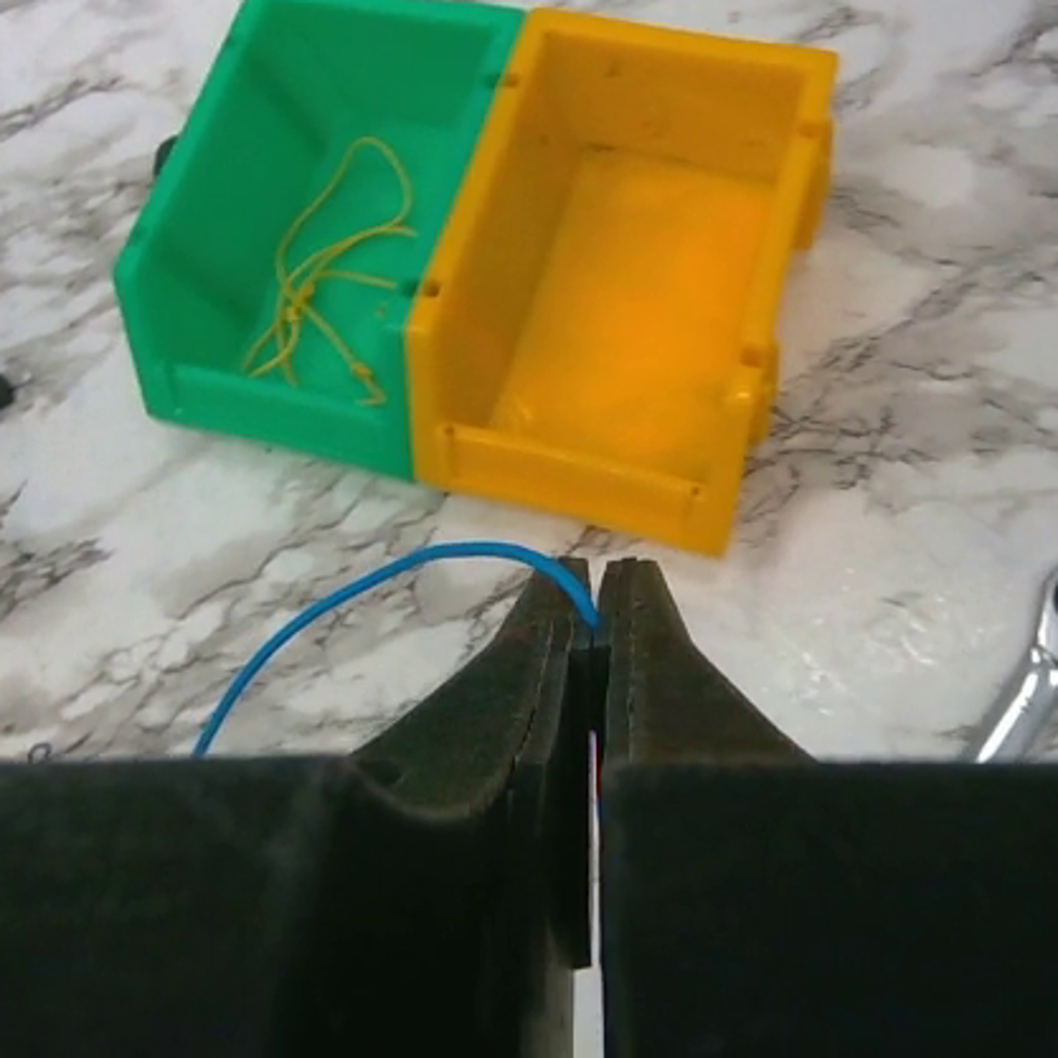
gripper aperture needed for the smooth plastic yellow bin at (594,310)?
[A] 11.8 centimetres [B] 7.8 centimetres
A
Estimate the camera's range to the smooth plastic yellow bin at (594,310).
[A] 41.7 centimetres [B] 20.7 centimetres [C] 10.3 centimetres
A
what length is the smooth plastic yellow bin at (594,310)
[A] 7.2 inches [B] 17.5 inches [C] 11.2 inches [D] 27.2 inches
A
